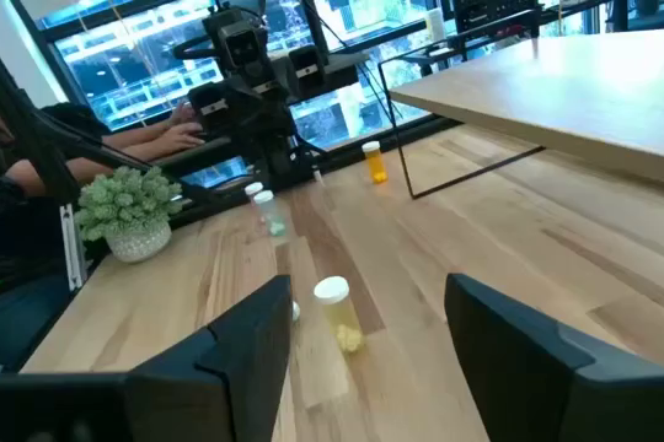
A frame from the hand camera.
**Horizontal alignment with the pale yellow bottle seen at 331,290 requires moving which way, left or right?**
Left

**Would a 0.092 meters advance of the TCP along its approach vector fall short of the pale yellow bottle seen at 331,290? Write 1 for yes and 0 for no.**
1

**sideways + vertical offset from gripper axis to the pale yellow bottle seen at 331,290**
Left: 0.015 meters, then down: 0.101 meters

